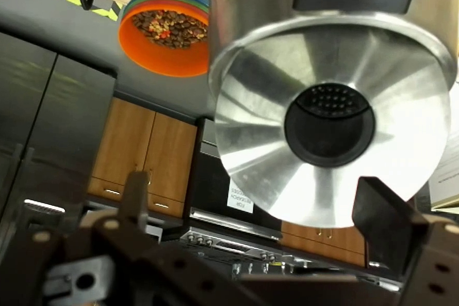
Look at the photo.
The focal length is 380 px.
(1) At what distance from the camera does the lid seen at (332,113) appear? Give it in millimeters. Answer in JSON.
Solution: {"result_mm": 183}
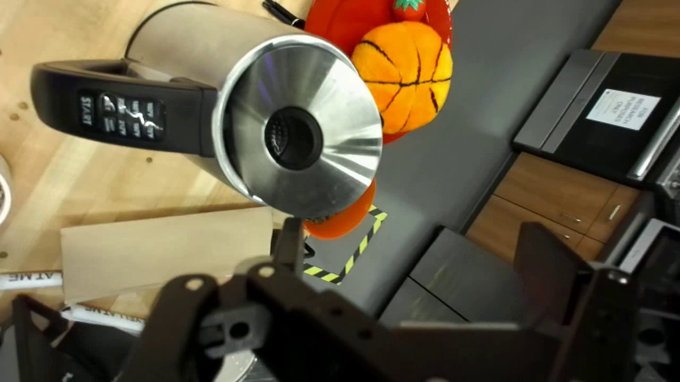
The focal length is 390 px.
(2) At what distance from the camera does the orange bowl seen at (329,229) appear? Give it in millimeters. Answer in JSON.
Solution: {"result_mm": 568}
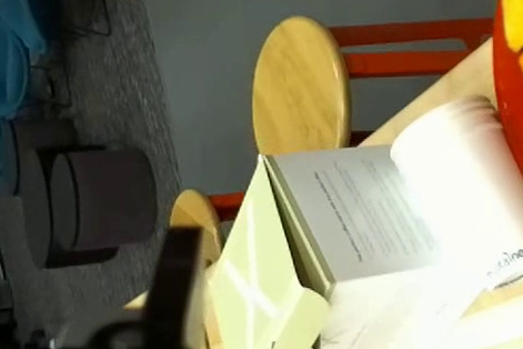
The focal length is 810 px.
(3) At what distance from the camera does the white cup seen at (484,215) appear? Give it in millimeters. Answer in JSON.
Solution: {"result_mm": 523}
